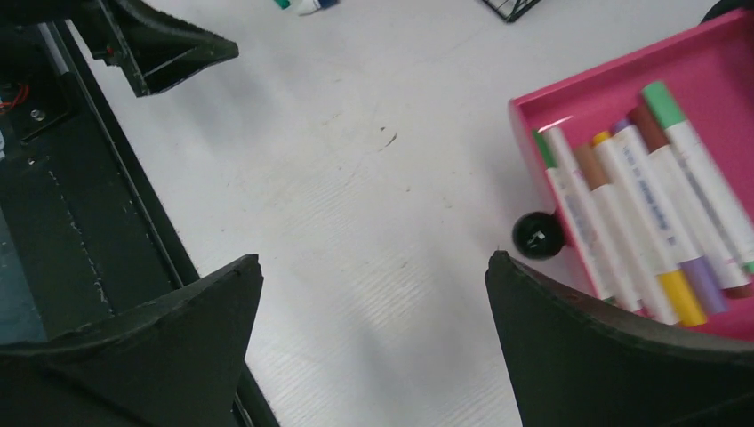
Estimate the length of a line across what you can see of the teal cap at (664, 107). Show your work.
Actual span ≈ 2.9 cm
Opposite edges: (650, 85), (675, 124)
Span in the image = sqrt((675 - 650)^2 + (124 - 85)^2) = 46 px
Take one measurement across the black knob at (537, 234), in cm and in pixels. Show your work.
Actual span ≈ 2.8 cm
Opposite edges: (527, 214), (549, 257)
Span in the image = sqrt((549 - 527)^2 + (257 - 214)^2) = 48 px
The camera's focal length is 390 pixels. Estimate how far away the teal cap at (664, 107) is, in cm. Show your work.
Distance from the camera = focal length * actual span / span in the image = 390 * 2.9 / 46 = 24.6 cm
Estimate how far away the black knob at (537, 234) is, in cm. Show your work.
Distance from the camera = focal length * actual span / span in the image = 390 * 2.8 / 48 = 22.8 cm
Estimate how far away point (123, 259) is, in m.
0.386
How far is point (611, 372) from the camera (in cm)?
7.2
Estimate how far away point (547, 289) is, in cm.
10.3
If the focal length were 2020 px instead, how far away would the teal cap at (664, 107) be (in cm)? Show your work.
Distance from the camera = focal length * actual span / span in the image = 2020 * 2.9 / 46 = 127.3 cm
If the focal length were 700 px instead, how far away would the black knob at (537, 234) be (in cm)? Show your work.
Distance from the camera = focal length * actual span / span in the image = 700 * 2.8 / 48 = 40.8 cm
